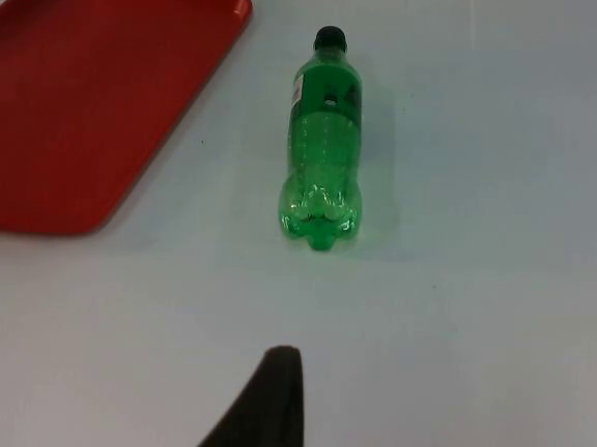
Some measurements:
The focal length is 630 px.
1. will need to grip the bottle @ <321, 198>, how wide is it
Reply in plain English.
The real width of the bottle @ <321, 198> is roughly 56 mm.
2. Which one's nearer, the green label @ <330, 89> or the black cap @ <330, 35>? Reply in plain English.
Between the green label @ <330, 89> and the black cap @ <330, 35>, the one that comes first in depth is the green label.
